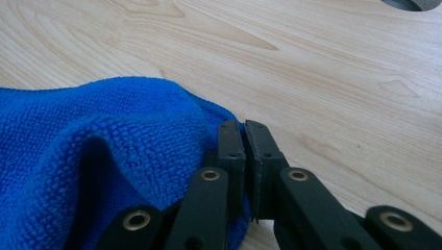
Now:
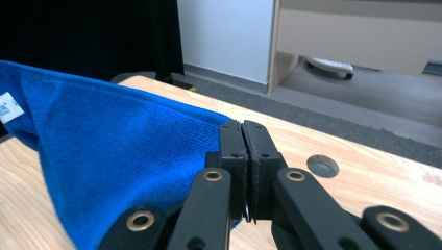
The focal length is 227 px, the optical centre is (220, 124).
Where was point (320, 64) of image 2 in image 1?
out of view
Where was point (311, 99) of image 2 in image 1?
out of view
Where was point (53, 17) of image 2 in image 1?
out of view
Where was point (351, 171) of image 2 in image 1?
out of view
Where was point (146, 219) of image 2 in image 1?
on the gripper
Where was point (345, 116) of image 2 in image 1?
out of view
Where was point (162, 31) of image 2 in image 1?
out of view
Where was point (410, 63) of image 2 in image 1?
out of view
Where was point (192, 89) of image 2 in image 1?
out of view
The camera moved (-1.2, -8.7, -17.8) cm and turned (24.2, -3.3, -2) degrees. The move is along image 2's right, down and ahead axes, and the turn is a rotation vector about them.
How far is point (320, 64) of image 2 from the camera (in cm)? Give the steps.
In image 1: out of view, so can't triangulate
Depth ≈ 177.3 cm
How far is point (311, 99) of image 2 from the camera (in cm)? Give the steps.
In image 1: out of view, so can't triangulate
Depth ≈ 156.1 cm
